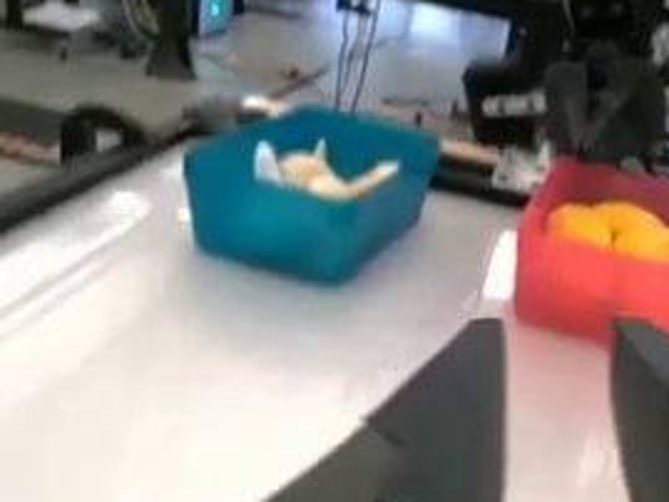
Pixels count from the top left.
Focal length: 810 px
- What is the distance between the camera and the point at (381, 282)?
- approximately 54.5cm
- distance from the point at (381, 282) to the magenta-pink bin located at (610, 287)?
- approximately 15.3cm
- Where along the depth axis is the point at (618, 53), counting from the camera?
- approximately 48.0cm
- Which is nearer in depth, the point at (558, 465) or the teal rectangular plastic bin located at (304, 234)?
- the point at (558, 465)
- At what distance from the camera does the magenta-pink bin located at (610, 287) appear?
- approximately 47.5cm
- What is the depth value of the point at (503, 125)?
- approximately 53.9cm
